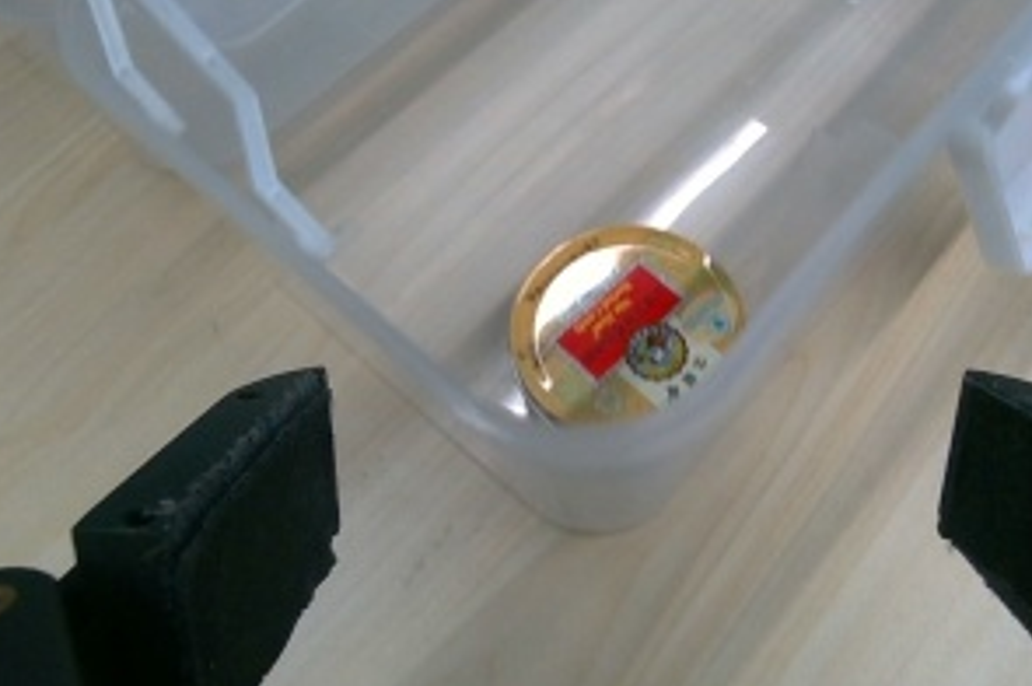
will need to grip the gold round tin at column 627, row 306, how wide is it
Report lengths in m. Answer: 0.071 m
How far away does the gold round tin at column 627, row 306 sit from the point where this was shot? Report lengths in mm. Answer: 237 mm
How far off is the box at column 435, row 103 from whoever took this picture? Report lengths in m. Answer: 0.295 m
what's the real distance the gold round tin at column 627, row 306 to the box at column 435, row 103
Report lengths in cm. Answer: 12.4 cm
